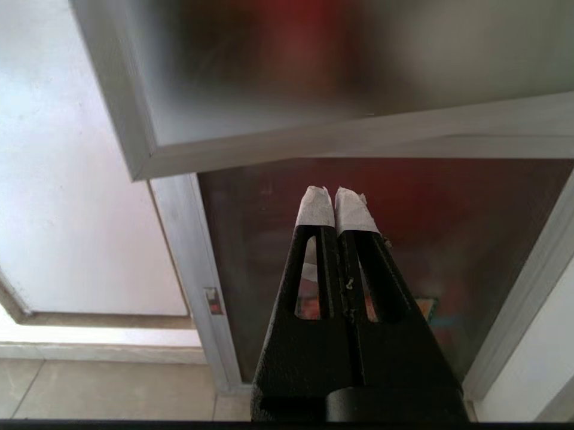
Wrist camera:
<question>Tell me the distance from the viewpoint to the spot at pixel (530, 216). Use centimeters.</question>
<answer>60.6 centimeters</answer>
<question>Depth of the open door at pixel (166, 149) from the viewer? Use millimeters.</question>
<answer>386 millimeters</answer>
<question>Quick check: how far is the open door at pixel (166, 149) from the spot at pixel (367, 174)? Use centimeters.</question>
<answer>30.5 centimeters</answer>
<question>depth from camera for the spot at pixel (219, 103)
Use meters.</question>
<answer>0.367 meters</answer>
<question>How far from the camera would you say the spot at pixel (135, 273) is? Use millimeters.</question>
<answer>1082 millimeters</answer>
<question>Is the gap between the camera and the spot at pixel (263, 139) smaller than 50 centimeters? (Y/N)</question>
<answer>Y</answer>
